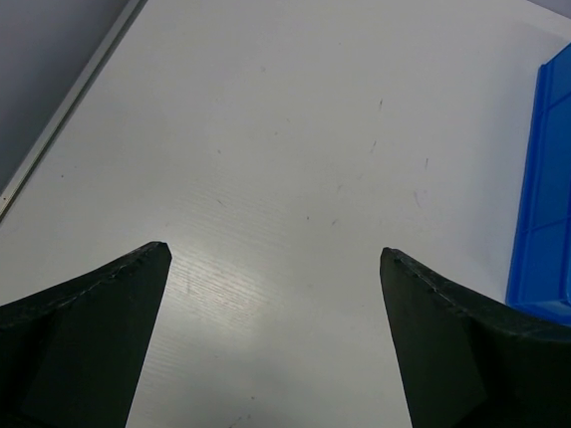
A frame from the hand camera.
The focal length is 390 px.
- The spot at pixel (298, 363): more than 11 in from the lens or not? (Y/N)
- Y.
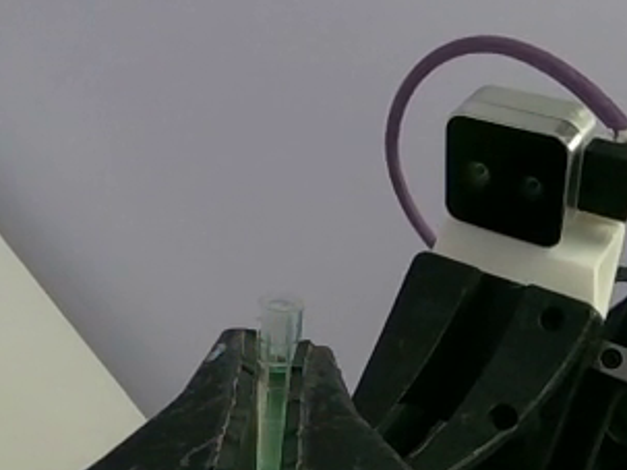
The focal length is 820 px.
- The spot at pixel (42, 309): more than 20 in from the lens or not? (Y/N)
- Y.
